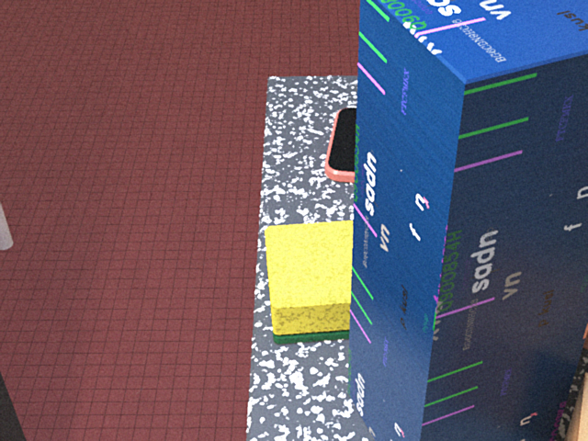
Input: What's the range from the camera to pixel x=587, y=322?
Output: 33.4 cm
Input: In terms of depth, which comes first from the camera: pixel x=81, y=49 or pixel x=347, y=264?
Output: pixel x=347, y=264
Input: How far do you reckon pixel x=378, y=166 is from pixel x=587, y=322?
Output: 10.5 cm
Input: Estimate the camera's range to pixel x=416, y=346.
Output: 31.7 cm
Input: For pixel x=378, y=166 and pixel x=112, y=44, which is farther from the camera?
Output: pixel x=112, y=44
